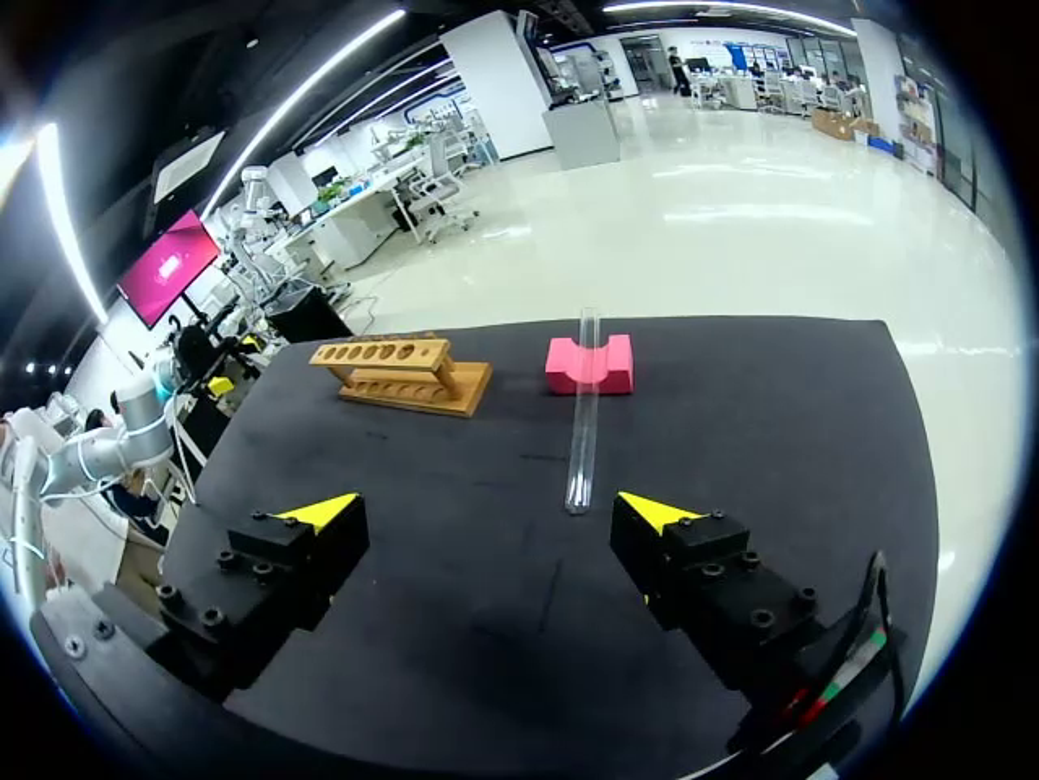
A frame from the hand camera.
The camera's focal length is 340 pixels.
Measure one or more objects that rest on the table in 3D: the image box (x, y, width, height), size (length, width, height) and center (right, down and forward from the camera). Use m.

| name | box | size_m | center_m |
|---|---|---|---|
| pink holder block | [545, 335, 88, 60] | [0.081, 0.043, 0.038] | [0.070, -0.021, 0.329] |

